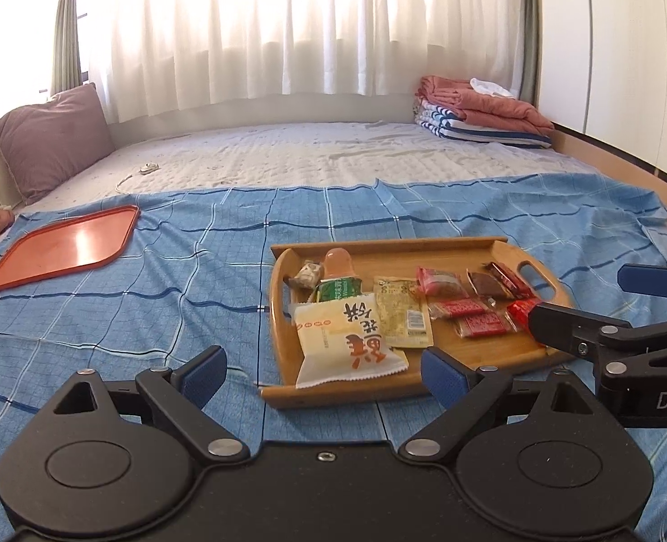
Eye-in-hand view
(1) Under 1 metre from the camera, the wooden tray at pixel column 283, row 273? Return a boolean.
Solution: true
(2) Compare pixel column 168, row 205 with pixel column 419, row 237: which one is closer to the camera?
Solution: pixel column 419, row 237
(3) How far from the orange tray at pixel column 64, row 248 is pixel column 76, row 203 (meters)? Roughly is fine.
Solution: 0.34 metres
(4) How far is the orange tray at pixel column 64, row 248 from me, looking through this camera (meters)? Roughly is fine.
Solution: 0.51 metres
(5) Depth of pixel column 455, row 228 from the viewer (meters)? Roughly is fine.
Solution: 0.55 metres
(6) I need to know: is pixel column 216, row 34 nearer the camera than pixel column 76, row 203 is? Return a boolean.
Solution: false
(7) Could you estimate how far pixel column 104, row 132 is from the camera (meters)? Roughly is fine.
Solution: 1.21 metres
